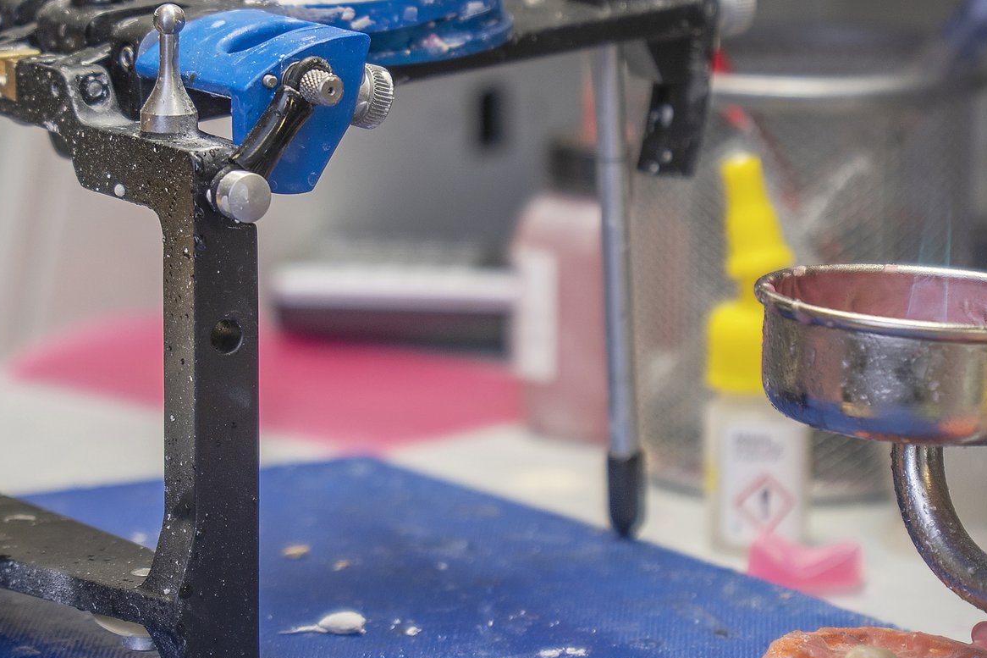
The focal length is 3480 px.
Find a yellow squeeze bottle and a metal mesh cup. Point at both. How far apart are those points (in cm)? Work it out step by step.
Yellow squeeze bottle: at (736, 389), depth ≈ 73.3 cm
Metal mesh cup: at (829, 202), depth ≈ 79.0 cm
Offset in the image plane ≈ 4.9 cm
Depth offset = 79.0 - 73.3 = 5.7 cm
Total distance = sqrt(offset in the image plane^2 + depth offset^2) = sqrt(4.9^2 + 5.7^2) = 7.5 cm
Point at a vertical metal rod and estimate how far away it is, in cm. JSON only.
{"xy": [615, 211], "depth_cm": 71.9}
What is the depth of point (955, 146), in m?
0.799
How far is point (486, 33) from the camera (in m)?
0.660
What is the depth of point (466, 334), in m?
0.921
